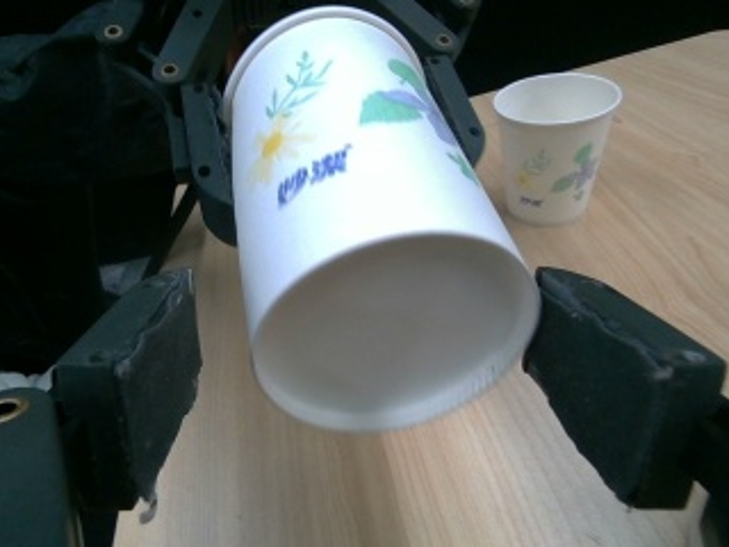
Prompt: Need depth of the spot at <7, 279> from the camera.
[A] 692mm
[B] 393mm
[C] 1218mm
[D] 2144mm
Response: B

Prompt: Need depth of the cup at pixel <354, 194> from the camera.
[A] 43mm
[B] 86mm
Response: B

Prompt: Depth reading at the spot at <520, 137>?
[A] 165mm
[B] 310mm
Response: B

Prompt: how far away is the spot at <399, 58> from the camera in this shot
[A] 104mm
[B] 63mm
Response: A

Prompt: Measure the straight-line distance from the spot at <7, 279> to the cup at pixel <354, 194>.
[A] 287mm
[B] 430mm
Response: B

Prompt: Is it the case that the spot at <215, 365> lies farther from the camera than the spot at <105, 379>?
[A] No
[B] Yes
Response: B

Prompt: Looking at this photo, is the spot at <358, 413> or the spot at <247, 390> farther from where the picture was taken?
[A] the spot at <358, 413>
[B] the spot at <247, 390>
Response: B

Prompt: Give an estimate of the distance between the spot at <247, 390> and the spot at <215, 365>.
[A] 62mm
[B] 32mm
Response: B

